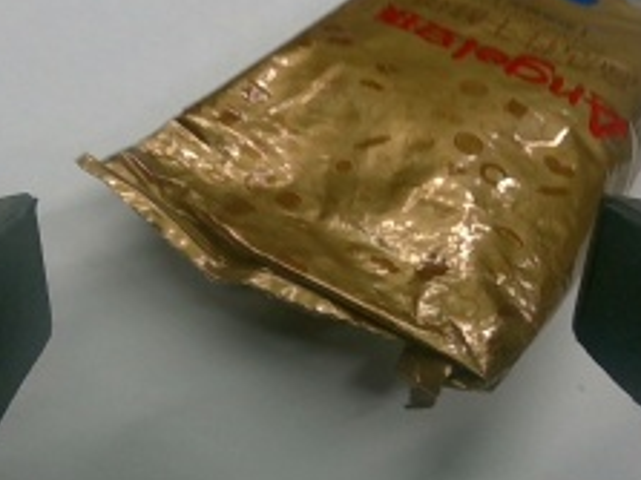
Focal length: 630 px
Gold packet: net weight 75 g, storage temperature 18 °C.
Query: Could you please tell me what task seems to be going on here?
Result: The gripper appears to be positioned around an item on a pale surface, perhaps to pick it up.
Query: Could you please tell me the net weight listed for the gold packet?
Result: 75 g
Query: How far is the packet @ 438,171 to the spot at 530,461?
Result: 6.0cm
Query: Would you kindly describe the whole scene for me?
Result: A shiny gold packet with red lettering lies on a plain, pale surface. Two dark gripper fingers are visible, one at the left edge and one at the right edge of the view.
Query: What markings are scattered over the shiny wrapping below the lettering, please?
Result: Small brownish spots, rings and dashes
